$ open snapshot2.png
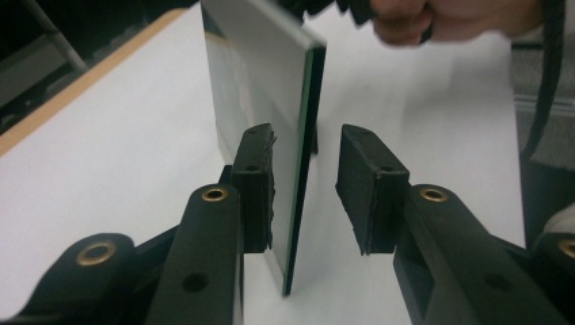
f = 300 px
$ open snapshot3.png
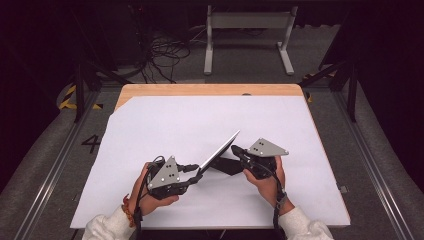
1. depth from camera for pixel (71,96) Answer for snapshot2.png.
Around 43.2 cm
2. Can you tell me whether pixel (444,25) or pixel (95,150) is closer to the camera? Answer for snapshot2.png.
Pixel (444,25)
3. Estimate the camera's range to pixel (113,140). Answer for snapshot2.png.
Around 32.4 cm
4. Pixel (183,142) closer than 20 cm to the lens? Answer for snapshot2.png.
No
